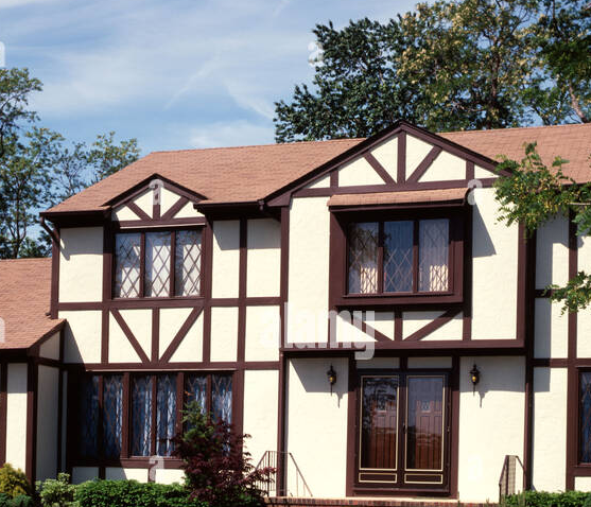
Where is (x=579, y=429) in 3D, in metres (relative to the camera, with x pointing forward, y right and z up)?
(18.70, 5.34, -3.29)

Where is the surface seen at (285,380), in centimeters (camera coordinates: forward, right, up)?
(2060, -19, -259)

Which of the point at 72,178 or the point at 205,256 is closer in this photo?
the point at 205,256

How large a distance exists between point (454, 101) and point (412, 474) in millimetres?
16348

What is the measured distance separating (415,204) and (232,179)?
16.8 feet

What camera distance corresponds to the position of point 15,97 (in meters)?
40.7

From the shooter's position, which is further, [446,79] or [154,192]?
[154,192]

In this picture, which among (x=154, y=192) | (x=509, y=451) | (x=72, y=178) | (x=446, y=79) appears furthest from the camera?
(x=72, y=178)

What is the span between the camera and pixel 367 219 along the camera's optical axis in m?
20.4

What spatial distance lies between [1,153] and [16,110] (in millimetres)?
2159

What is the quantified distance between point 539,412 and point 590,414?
3.07 feet

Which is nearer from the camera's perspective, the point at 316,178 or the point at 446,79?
the point at 446,79

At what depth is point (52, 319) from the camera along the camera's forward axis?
22.9 meters

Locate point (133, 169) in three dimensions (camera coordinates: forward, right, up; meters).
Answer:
(25.16, -3.93, 2.00)

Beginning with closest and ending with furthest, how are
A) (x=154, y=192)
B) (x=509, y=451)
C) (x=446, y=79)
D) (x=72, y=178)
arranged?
(x=446, y=79)
(x=509, y=451)
(x=154, y=192)
(x=72, y=178)

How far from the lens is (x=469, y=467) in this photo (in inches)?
752

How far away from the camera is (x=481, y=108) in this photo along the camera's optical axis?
108 ft

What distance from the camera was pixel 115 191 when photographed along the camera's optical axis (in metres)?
23.6

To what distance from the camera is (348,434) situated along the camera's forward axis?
65.6 ft

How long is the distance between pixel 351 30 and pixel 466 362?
59.7ft

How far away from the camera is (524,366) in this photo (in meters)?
19.1

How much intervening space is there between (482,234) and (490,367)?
101 inches

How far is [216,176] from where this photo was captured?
23.6 m
